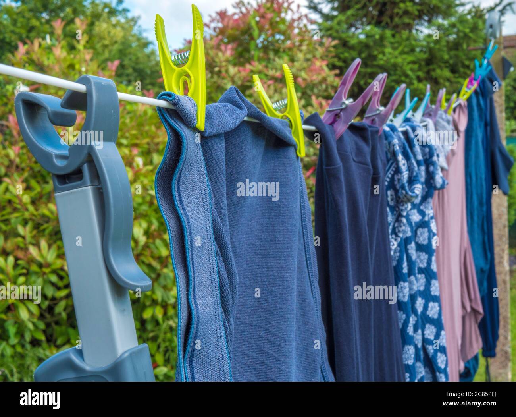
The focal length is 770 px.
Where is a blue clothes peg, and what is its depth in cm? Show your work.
Position in the image: (405, 111)
Edge pixels: (395, 125), (409, 89)
Span in pixels = √((409 − 395)² + (125 − 89)²) = 39 px
Real span ≈ 6.1 cm
Distance from the camera = focal length × real span ÷ span in pixels = 770 × 6.1 ÷ 39 = 120.4 cm
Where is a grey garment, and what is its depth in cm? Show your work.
Position in the image: (436, 142)
Edge pixels: (426, 117), (447, 169)
Span in pixels = √((447 − 426)² + (169 − 117)²) = 56 px
Real span ≈ 8.7 cm
Distance from the camera = focal length × real span ÷ span in pixels = 770 × 8.7 ÷ 56 = 119.6 cm
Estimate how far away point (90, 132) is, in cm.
66.8
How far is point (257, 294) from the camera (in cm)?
84.3
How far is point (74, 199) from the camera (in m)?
0.677
